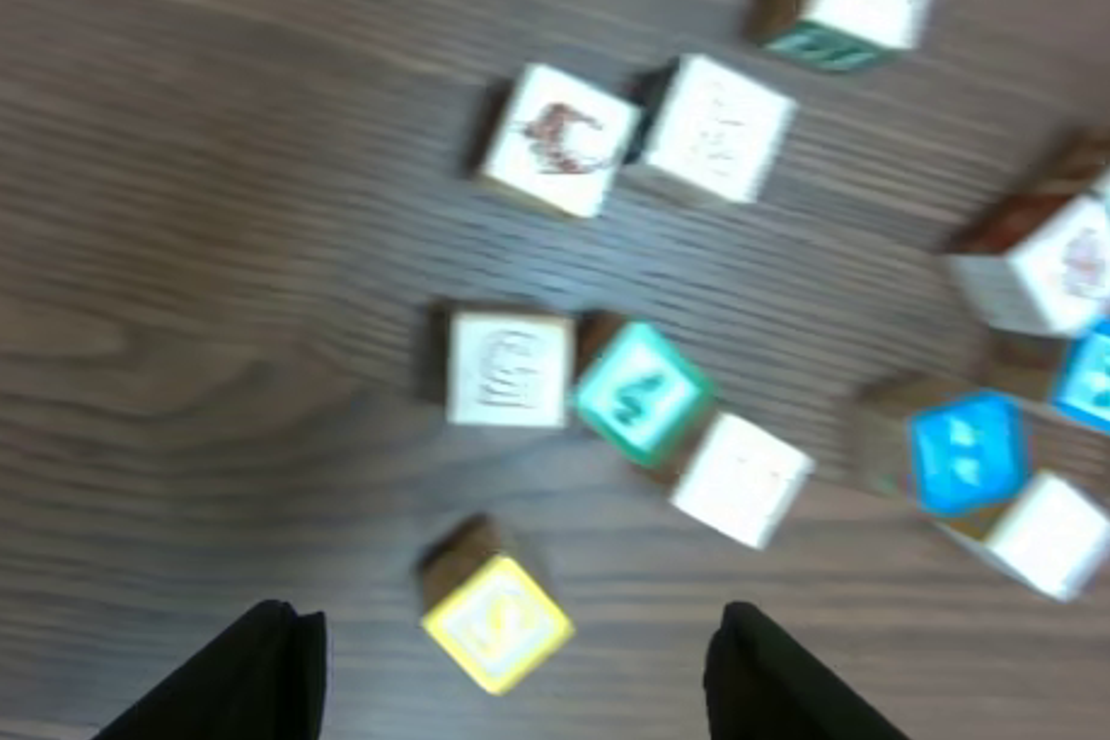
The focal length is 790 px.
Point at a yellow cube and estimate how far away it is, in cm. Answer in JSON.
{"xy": [496, 622], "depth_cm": 21.5}
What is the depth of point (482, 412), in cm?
20.6
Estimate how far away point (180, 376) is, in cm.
22.4
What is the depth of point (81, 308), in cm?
21.8
